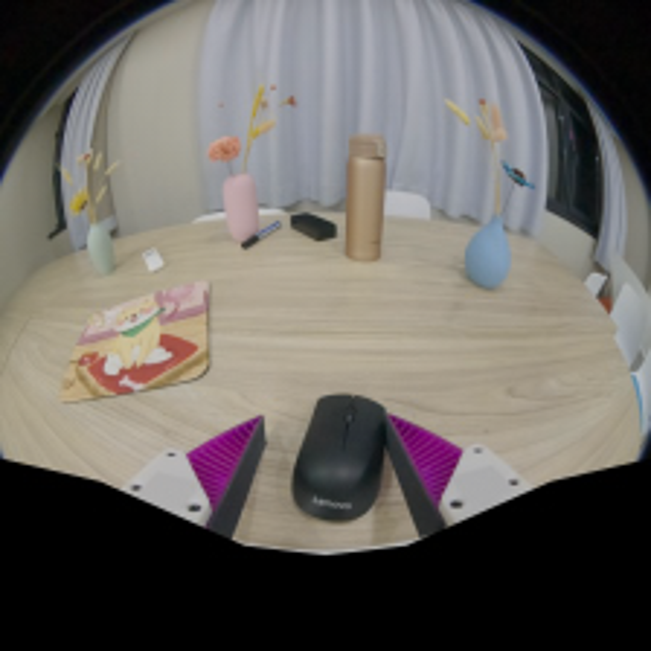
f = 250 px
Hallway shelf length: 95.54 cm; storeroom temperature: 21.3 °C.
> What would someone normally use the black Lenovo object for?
It is a computer mouse, used to move the pointer and click on things on a screen.
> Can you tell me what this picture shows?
A wood-grain table holds a computer mouse between two gripper fingers, with a cartoon dog mat, a tan bottle and three vases of flowers further back.
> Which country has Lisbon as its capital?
Portugal
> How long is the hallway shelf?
The hallway shelf is 95.54 cm long.
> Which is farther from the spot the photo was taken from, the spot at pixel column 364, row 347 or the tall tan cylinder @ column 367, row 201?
the tall tan cylinder @ column 367, row 201
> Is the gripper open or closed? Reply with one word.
Open
